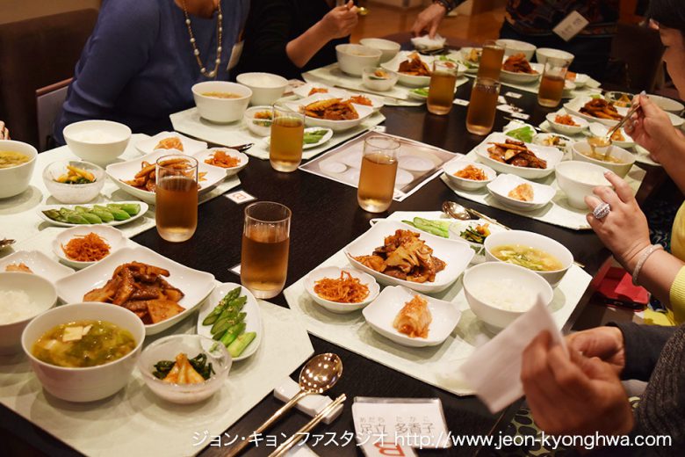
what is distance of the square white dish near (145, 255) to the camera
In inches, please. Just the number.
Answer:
45.8
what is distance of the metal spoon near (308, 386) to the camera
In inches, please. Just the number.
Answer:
40.4
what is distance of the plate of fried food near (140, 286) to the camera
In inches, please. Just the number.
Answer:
43.0
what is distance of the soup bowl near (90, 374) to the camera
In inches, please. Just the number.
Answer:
37.1
